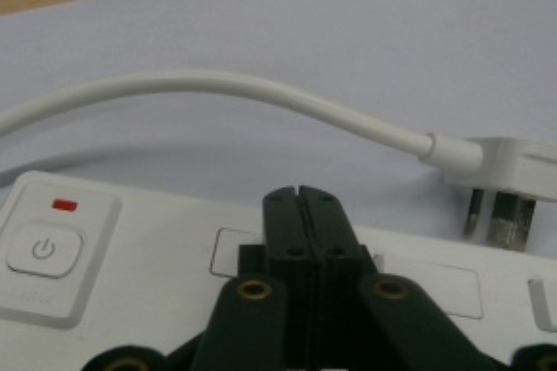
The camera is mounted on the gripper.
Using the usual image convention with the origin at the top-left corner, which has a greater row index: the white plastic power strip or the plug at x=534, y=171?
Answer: the white plastic power strip
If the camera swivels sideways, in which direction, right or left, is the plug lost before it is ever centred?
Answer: left
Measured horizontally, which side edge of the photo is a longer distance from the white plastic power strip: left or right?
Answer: right
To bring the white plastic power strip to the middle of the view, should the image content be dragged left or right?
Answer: right
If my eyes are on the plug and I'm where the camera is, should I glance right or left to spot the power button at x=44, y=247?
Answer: left
